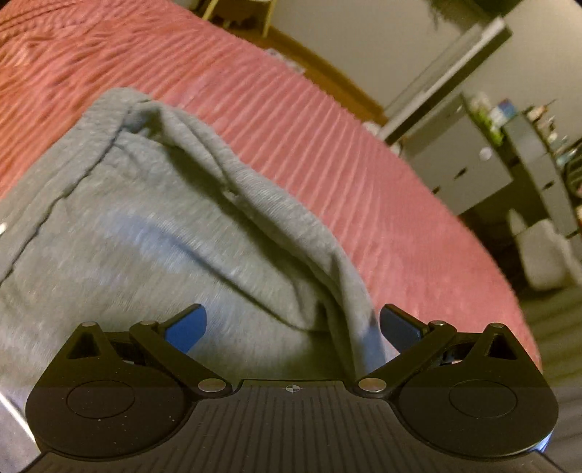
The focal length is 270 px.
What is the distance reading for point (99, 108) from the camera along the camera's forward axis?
0.16 meters

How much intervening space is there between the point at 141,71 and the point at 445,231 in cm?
42.8

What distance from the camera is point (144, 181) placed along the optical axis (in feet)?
0.54

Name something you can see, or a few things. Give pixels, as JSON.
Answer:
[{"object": "ribbed pink bedspread", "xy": [327, 145]}]

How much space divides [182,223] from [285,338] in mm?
101

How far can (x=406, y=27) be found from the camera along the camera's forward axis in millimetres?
1112

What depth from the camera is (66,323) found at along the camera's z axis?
10.8 cm

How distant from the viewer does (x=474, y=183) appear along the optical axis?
3.893 ft

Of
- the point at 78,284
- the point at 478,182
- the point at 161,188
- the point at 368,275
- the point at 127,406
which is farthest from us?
the point at 478,182

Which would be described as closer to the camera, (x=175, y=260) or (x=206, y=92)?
(x=175, y=260)

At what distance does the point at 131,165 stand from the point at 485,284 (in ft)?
1.62

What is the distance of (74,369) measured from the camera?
0.171 feet

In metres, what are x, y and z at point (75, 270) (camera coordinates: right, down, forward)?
(-0.125, 0.016, 0.122)

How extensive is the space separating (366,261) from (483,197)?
140.3 cm

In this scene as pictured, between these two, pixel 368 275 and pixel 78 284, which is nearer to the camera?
pixel 78 284

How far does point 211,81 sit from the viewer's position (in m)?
0.23

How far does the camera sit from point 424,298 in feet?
0.88

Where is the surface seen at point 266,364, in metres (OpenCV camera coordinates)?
(-0.015, 0.077, 0.159)
